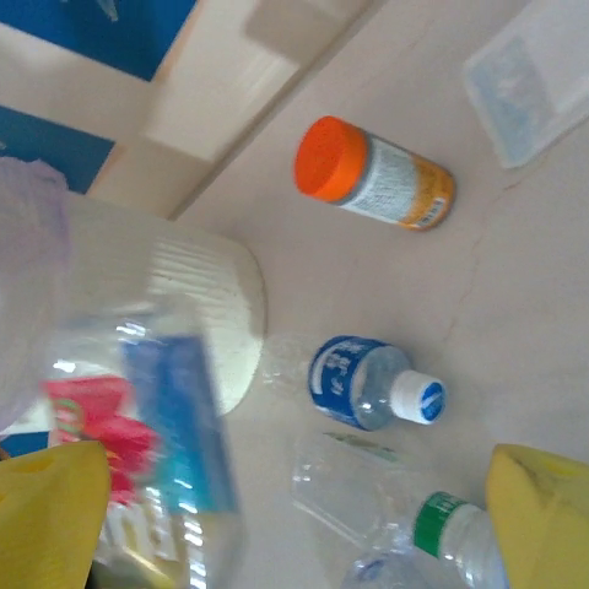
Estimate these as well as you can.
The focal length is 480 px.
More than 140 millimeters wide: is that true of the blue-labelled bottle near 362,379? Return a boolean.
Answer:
false
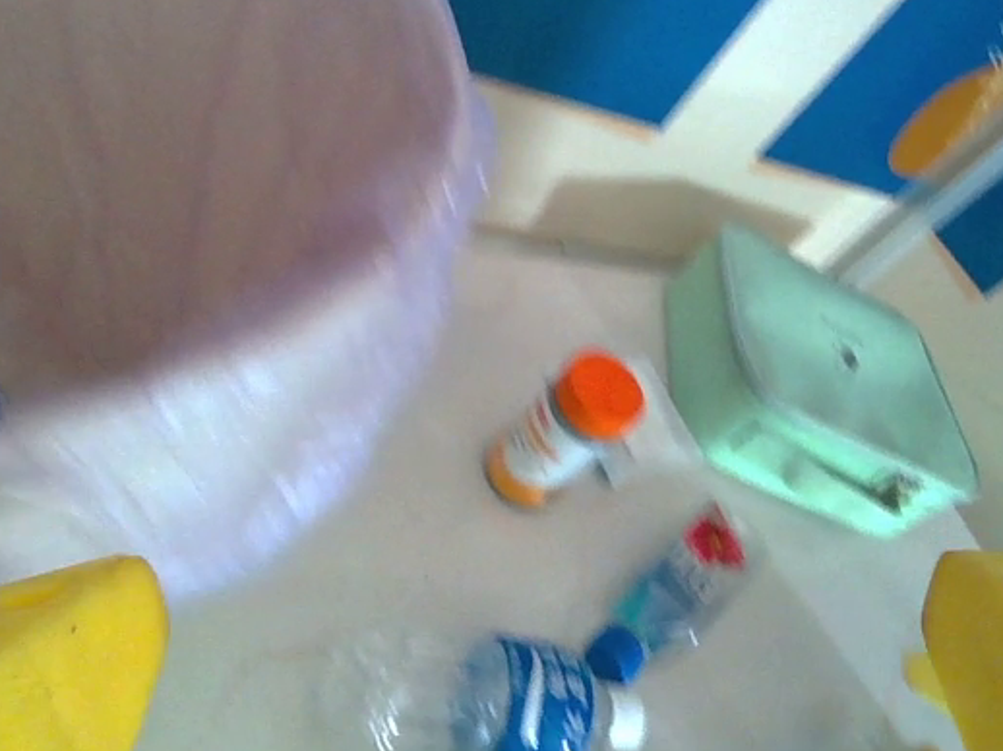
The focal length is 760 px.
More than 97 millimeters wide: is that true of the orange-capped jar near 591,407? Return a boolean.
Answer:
false
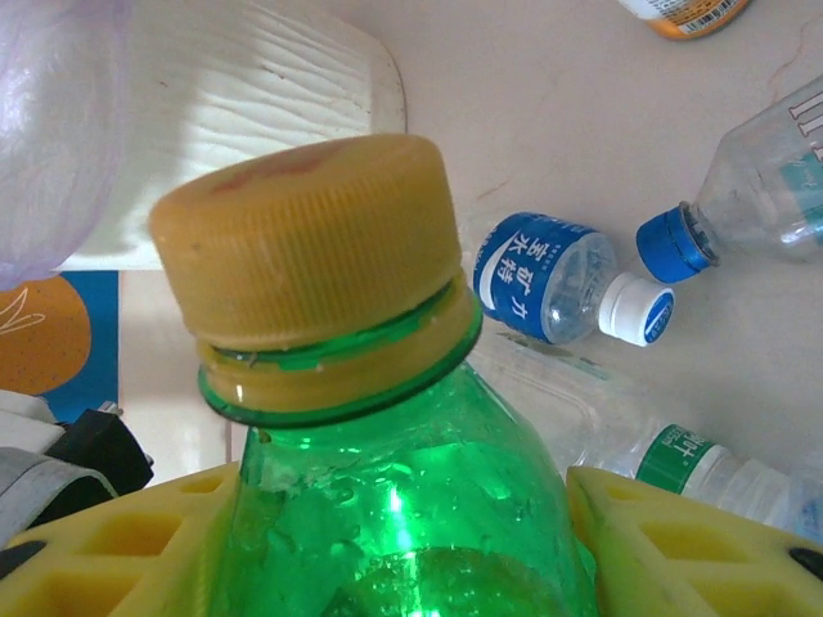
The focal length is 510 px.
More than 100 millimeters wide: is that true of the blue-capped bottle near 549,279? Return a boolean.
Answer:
false
